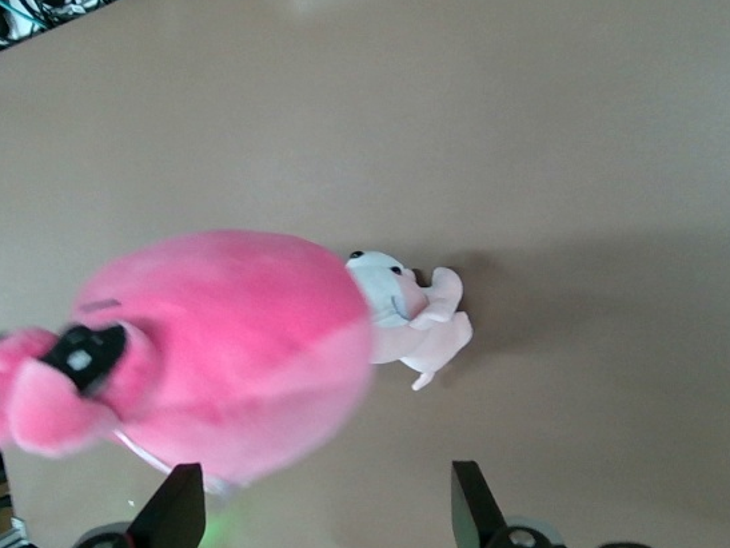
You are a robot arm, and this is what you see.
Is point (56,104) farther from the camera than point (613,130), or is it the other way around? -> I'd go with point (56,104).
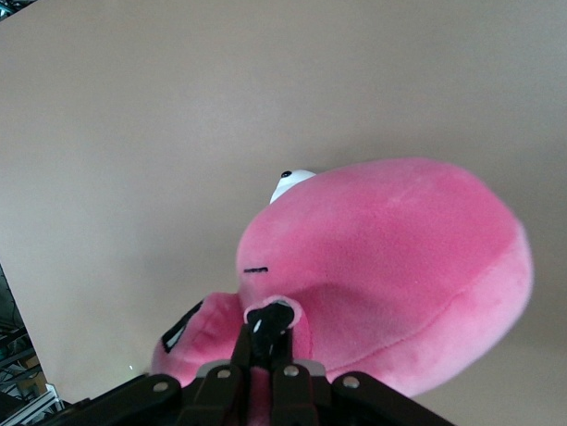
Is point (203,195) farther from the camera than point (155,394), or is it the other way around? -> I'd go with point (203,195).
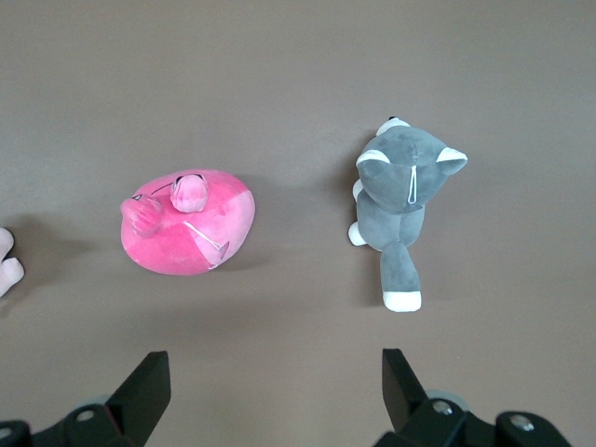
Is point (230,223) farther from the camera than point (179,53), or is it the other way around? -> I'd go with point (179,53).
